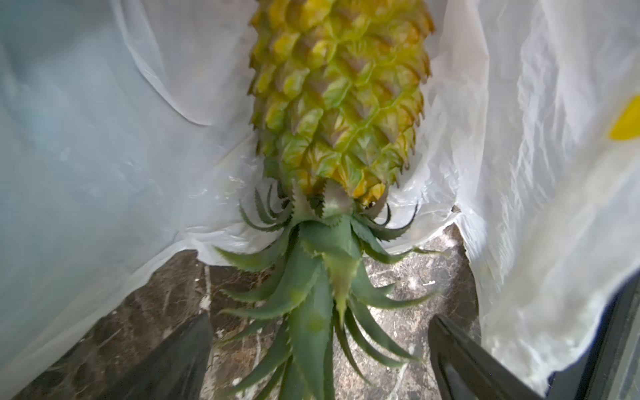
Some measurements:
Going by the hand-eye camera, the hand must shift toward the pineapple up.
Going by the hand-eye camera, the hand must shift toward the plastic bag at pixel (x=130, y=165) up.
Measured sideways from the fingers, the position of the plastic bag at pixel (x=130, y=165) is 0.140 m to the left.
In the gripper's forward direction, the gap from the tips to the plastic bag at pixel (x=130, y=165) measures 0.098 m.
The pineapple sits 0.090 m from the camera.
